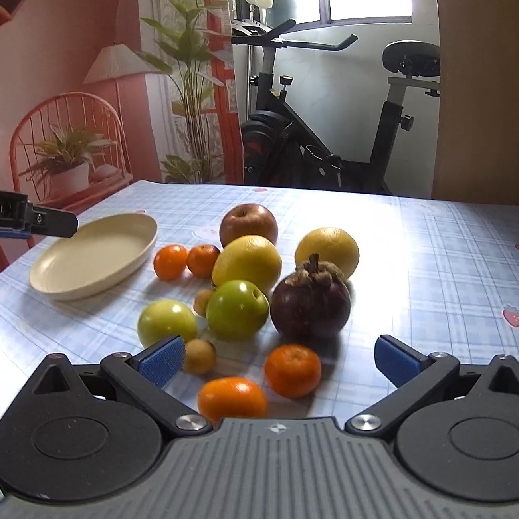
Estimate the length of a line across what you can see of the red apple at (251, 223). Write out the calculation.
Real span ≈ 6.1 cm
Opposite edges: (219, 226), (277, 222)
Span in pixels = √((277 - 219)² + (226 - 222)²) = 58 px
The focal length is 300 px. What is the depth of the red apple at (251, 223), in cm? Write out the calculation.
Depth = focal length · real span / span in pixels = 300 · 6.1 / 58 = 31.6 cm
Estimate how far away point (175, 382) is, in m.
0.205
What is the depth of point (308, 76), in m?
1.248
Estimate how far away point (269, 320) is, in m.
0.259
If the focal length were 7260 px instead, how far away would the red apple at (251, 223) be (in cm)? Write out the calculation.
Depth = focal length · real span / span in pixels = 7260 · 6.1 / 58 = 763.6 cm
